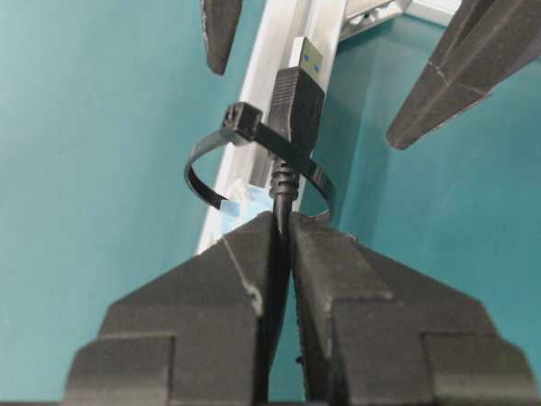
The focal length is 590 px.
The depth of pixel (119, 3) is twenty-four centimetres.
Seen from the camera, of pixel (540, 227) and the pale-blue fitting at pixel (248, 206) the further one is pixel (540, 227).
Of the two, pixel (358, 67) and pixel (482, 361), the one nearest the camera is pixel (482, 361).
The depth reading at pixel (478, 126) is twenty-six centimetres.
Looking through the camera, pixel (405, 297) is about eight centimetres away.
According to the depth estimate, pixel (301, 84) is sixteen centimetres from the camera.
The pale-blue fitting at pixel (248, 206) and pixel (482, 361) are twelve centimetres apart.
